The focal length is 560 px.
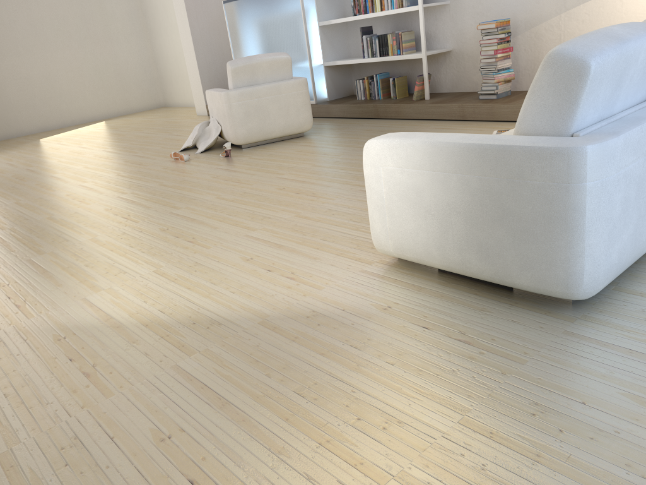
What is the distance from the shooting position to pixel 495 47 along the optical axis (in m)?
5.16

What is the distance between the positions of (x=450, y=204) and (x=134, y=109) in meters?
10.4

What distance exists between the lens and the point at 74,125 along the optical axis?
34.3 feet

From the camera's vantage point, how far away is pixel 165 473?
55.2 inches

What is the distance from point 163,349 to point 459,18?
5093 mm

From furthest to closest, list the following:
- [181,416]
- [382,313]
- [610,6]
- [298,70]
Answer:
[298,70] → [610,6] → [382,313] → [181,416]

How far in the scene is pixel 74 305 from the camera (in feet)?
8.13

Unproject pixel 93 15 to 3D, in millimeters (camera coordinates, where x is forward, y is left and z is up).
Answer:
(10332, 4247, 4188)

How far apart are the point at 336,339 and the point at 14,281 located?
6.27 feet

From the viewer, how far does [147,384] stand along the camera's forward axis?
1.80m

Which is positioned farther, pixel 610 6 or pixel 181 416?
pixel 610 6

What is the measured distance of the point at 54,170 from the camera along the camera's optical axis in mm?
5954

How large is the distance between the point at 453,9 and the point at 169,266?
451 cm

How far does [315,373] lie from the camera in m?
1.73

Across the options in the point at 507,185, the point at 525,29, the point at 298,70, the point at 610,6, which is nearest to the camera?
the point at 507,185

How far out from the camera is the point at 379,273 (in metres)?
2.36

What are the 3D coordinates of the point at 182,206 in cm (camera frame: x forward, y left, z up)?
(382, 96, 24)

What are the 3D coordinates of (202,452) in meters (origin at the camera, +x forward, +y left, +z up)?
(1.46, 0.31, -0.55)

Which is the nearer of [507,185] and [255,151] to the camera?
[507,185]

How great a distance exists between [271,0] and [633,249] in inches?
239

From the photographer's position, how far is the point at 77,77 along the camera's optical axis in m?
10.3

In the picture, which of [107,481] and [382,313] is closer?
[107,481]

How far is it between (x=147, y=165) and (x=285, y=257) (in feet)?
10.8
